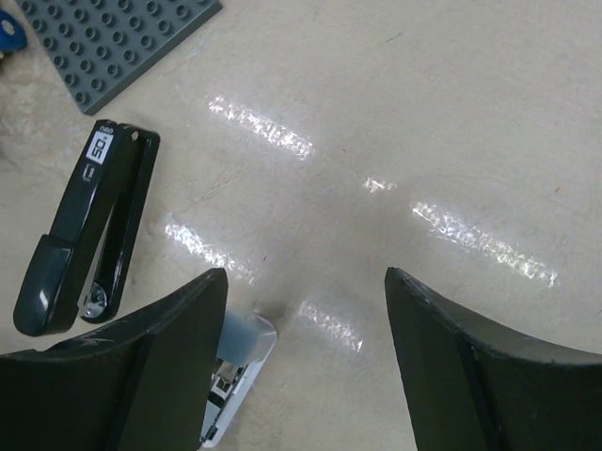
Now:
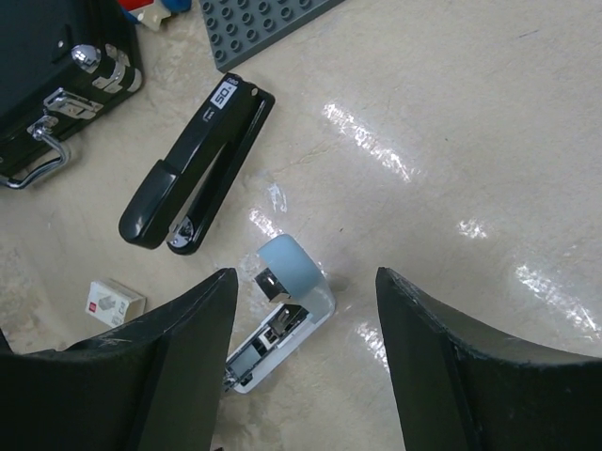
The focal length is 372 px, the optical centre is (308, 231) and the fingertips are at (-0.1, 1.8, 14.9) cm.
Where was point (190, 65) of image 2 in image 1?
[47, 111]
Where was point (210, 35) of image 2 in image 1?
[62, 75]
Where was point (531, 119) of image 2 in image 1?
[415, 118]
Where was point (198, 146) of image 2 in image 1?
[87, 209]
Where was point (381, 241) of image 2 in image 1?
[307, 261]
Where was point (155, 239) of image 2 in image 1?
[66, 318]
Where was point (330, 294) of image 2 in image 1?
[269, 325]
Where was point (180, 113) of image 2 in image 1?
[51, 168]
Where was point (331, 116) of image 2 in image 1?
[225, 145]
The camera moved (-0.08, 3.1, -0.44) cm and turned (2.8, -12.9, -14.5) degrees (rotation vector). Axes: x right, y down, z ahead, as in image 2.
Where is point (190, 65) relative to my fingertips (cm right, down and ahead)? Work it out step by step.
Match in image 1: (47, 111)
Lens distortion: small
Corrected for the turn = (47, 111) rotated by (-2.8, 12.9, 14.5) degrees = (189, 98)
Shift in y = 98 − 65 = 33 px
Pixels from centre = 98 − 231 = -133 px
Depth = (focal length × move down − pixels from centre × move ahead) ÷ shift = (372 × 3.1 − (-133) × (-0.44)) ÷ 33 = (1153.2 − 58.52) ÷ 33 = 1094.68 ÷ 33 = 33.2 cm
Right of the camera ≈ -10.7 cm
Down from the camera ≈ -15.0 cm
From the fingertips = (right, down, depth) − fingertips = (-10.7, -15.0, 33.2) − (-0.1, 1.8, 14.9) = (-10.6, -16.8, 18.3) cm
Would closing now pinch that exact spot? no
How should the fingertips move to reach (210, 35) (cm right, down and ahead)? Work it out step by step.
Match in image 1: (62, 75)
Lens distortion: small
Corrected for the turn = (62, 75) rotated by (-2.8, 12.9, 14.5) degrees = (209, 70)
Shift in y = 70 − 35 = 35 px
Pixels from centre = 70 − 231 = -161 px
Depth = (focal length × move down − pixels from centre × move ahead) ÷ shift = (372 × 3.1 − (-161) × (-0.44)) ÷ 35 = (1153.2 − 70.84) ÷ 35 = 1082.36 ÷ 35 = 30.9 cm
Right of the camera ≈ -8.3 cm
Down from the camera ≈ -16.5 cm
From the fingertips = (right, down, depth) − fingertips = (-8.3, -16.5, 30.9) − (-0.1, 1.8, 14.9) = (-8.2, -18.3, 16.0) cm
Would closing now pinch that exact spot? no
